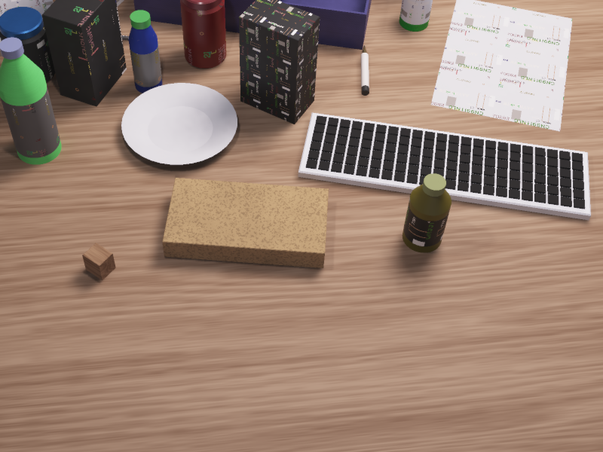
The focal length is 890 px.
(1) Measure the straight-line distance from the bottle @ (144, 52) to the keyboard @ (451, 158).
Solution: 1.6 feet
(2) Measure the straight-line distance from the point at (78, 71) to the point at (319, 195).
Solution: 1.4 feet
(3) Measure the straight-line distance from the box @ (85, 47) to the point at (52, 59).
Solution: 0.3 feet
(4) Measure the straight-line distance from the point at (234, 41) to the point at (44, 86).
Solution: 1.3 feet
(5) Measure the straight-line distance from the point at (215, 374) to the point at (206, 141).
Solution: 1.3 feet
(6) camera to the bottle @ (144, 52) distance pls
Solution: 4.5 feet
